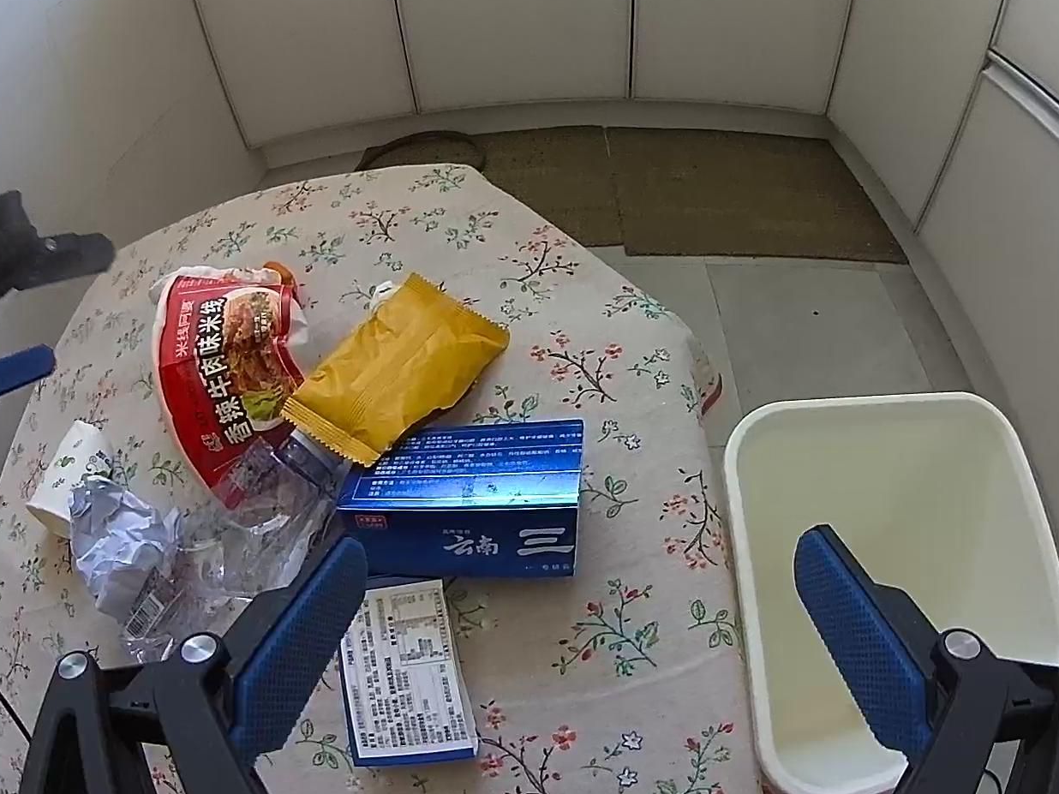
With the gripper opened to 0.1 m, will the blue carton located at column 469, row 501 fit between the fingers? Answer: Yes.
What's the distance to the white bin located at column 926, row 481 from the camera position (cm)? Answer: Close to 34.5 cm.
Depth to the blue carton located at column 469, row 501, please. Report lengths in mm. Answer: Looks like 207 mm.
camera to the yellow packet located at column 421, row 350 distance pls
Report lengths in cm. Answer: 27.0 cm or so.
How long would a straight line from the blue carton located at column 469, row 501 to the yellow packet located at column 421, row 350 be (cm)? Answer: It's about 9.9 cm.
